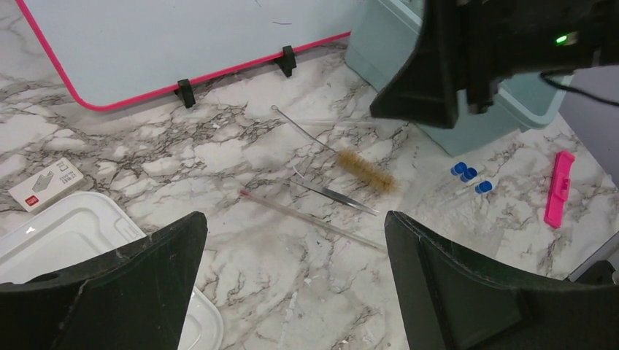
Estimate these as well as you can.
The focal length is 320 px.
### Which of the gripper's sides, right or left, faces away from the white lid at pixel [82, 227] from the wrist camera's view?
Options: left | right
right

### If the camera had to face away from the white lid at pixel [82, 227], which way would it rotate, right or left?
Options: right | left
right

